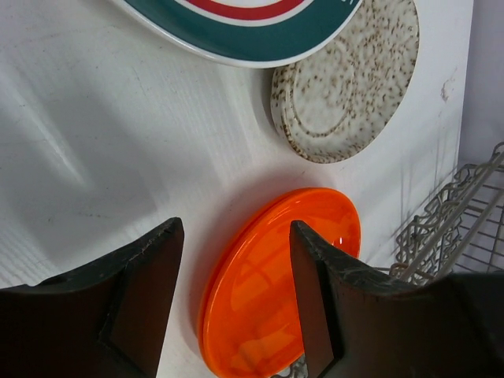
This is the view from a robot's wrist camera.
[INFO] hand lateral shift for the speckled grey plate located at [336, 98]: 70 mm to the right
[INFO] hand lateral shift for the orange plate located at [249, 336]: 8 mm to the right
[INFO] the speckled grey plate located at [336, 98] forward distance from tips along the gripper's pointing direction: 111 mm
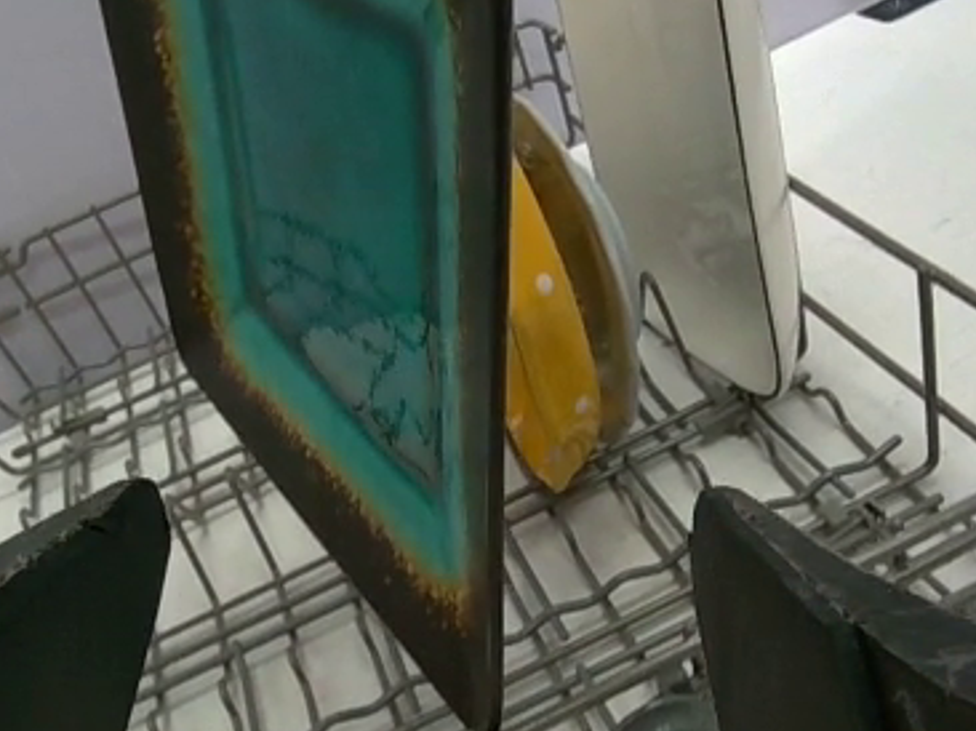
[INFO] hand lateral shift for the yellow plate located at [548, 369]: 33 mm to the right
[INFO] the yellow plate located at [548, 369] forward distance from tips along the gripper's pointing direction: 144 mm
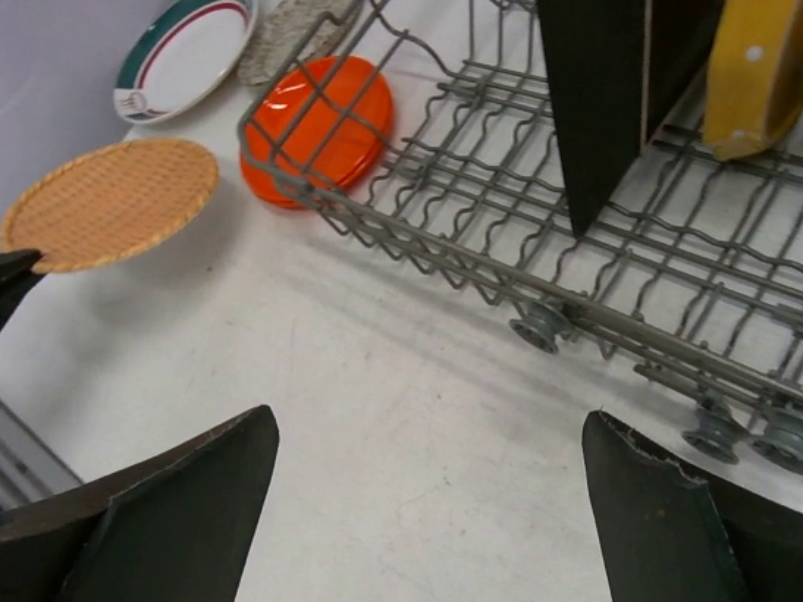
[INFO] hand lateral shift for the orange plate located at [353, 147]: 78 mm to the left
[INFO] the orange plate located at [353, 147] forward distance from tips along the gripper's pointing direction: 353 mm
